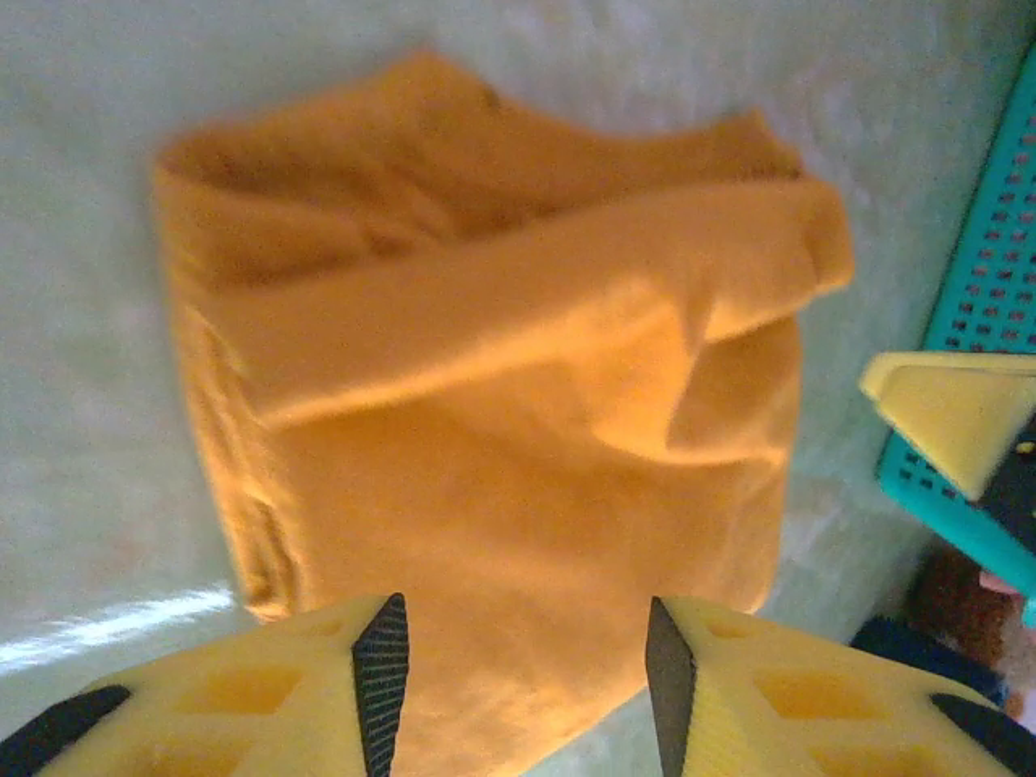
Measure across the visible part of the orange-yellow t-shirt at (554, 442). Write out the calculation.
True size ≈ 20.5 cm
Opposite edges: (441, 59), (629, 697)
Size in the image = √((629 − 441)² + (697 − 59)²) = 665 px
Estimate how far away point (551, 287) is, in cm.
14.9
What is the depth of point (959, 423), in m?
0.17
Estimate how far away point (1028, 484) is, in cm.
16.1
